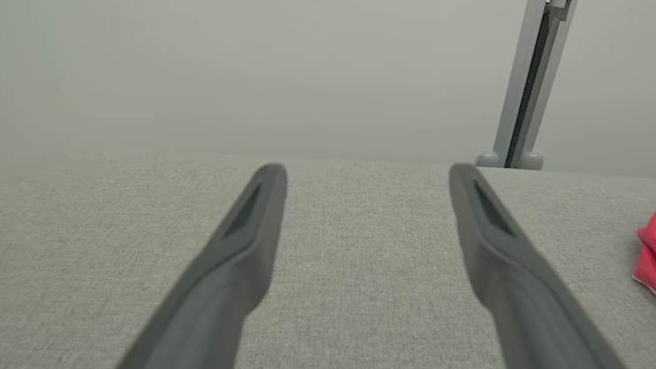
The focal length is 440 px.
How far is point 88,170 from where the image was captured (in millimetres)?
408

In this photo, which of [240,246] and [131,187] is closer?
[240,246]

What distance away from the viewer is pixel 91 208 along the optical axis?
0.346m

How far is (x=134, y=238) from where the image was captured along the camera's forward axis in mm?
309

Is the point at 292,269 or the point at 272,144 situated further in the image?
the point at 272,144

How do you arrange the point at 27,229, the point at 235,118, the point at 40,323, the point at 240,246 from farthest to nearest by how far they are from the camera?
the point at 235,118, the point at 27,229, the point at 40,323, the point at 240,246

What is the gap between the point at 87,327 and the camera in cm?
24.1

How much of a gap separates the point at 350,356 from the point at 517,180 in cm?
26.5

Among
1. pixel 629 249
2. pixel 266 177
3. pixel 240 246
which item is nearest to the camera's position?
pixel 240 246

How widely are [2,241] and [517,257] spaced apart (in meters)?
0.348

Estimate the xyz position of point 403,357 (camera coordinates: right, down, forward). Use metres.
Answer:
(0.040, 0.091, 0.219)

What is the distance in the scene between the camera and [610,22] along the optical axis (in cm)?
60.2

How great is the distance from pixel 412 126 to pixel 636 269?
1.570 ft

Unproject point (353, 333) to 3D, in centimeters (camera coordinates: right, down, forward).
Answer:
(1.5, 8.2, 23.2)

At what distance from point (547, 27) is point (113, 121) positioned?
0.730 metres

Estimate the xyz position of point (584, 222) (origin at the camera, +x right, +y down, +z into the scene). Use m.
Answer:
(0.211, 0.031, 0.324)

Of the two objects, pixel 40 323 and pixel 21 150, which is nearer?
pixel 40 323

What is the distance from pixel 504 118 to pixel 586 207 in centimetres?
37.3

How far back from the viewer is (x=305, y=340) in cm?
23.0

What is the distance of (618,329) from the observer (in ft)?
0.744

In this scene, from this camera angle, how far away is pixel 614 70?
0.636m

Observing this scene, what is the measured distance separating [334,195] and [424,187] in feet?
0.274

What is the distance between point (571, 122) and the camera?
2.257 feet
